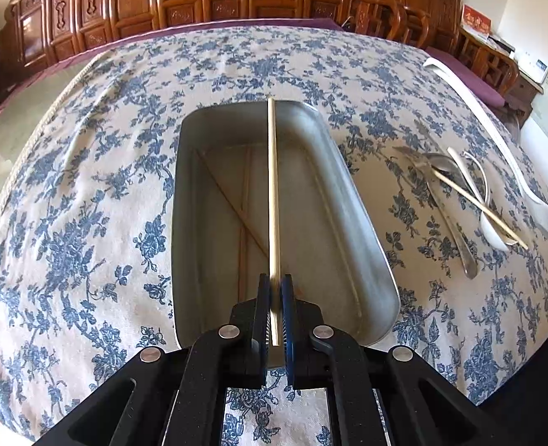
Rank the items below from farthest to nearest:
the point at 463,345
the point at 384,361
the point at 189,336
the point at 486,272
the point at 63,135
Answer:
1. the point at 63,135
2. the point at 486,272
3. the point at 463,345
4. the point at 189,336
5. the point at 384,361

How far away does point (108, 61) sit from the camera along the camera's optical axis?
16.16 inches

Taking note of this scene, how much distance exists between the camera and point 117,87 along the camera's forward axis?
13.20 inches

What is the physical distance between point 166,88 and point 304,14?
1.082m

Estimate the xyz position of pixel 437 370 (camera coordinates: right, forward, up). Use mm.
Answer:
(131, 148, -119)

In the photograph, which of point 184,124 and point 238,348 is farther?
point 184,124

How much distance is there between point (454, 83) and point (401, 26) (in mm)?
347

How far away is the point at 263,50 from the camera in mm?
413

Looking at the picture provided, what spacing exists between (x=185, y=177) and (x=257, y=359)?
15.5 cm

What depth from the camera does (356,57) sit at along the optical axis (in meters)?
0.435

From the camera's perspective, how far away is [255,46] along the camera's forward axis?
425 millimetres

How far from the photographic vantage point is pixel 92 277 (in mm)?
174

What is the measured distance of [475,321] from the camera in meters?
0.168

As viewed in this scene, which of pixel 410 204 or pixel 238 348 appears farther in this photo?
pixel 410 204

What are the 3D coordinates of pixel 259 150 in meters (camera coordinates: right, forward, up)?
(-0.015, 0.253, 0.074)

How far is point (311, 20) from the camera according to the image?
929mm

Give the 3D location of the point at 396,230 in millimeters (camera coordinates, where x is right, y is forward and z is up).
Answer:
(113, 216, -8)

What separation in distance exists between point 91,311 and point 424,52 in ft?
3.197

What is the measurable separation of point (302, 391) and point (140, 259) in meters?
0.160

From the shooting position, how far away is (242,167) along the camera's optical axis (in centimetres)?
24.0

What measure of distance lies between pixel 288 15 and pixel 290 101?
1.160 m

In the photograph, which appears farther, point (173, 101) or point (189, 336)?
point (173, 101)

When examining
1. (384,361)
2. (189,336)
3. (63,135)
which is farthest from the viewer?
(63,135)
